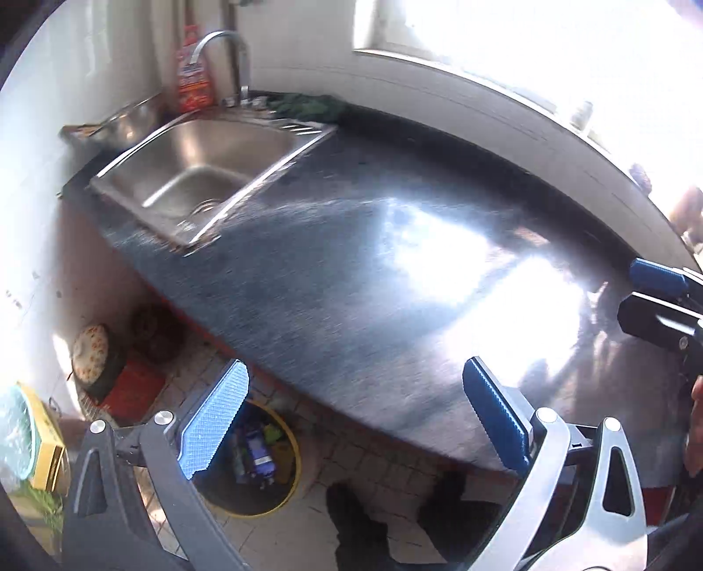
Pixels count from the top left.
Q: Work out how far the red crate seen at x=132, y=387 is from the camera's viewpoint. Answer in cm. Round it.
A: Estimated at 66cm.
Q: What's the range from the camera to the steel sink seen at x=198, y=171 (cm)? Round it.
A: Around 63cm.
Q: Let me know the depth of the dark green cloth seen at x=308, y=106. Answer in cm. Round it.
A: The dark green cloth seen at x=308, y=106 sits about 47cm away.
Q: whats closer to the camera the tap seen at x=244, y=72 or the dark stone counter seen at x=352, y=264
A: The dark stone counter is closer to the camera.
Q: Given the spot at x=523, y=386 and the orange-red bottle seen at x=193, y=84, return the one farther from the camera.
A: The farther one is the orange-red bottle seen at x=193, y=84.
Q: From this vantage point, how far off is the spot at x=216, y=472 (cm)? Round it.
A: About 45cm.
